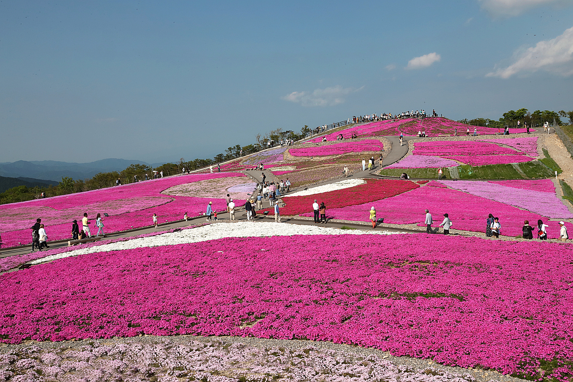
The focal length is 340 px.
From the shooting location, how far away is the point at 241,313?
14352 mm

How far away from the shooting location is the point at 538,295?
14125 mm

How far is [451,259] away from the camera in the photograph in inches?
741

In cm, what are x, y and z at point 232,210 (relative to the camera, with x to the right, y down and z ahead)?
(-546, 195, 3447)

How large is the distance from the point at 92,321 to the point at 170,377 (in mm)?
5674

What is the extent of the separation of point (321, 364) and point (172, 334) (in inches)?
237

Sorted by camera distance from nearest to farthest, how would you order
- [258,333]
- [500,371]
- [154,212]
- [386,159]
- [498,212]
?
[500,371], [258,333], [498,212], [154,212], [386,159]

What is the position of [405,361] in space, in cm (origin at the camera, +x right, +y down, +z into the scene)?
(382, 548, 1096)

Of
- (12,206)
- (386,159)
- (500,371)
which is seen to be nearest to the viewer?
(500,371)

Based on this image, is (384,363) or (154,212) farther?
(154,212)

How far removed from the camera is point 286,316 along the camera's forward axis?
13.9 m

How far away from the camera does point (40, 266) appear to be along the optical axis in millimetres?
21578

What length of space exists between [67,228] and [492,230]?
38.4m

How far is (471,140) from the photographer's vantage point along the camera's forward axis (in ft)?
246

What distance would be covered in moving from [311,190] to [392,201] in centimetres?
1334

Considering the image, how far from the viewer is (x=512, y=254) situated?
62.2ft

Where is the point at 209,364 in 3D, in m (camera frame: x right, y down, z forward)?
(-2.57, 5.76, 11.32)

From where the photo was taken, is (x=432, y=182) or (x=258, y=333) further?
(x=432, y=182)

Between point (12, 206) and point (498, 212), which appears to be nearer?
point (498, 212)

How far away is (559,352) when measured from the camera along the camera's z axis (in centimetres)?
1055

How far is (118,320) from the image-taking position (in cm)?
1423

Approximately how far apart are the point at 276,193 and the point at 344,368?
1344 inches

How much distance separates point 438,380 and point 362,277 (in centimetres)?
754
